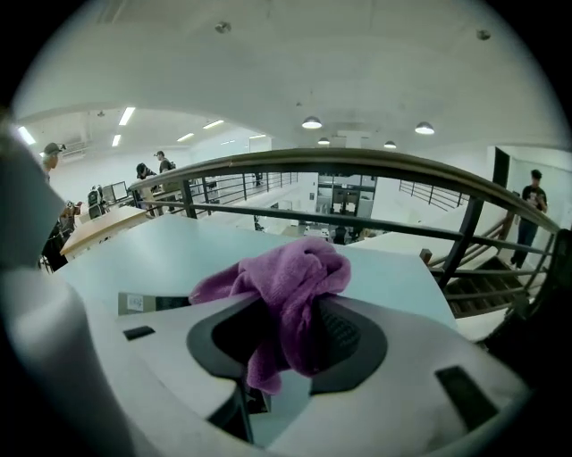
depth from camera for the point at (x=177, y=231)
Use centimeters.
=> 46.8cm
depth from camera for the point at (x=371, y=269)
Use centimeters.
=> 27.1cm
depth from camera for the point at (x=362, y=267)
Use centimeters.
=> 28.0cm
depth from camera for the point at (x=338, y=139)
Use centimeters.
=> 488.5cm
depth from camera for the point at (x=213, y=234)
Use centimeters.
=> 45.8cm
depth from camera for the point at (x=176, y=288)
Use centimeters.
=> 22.3cm
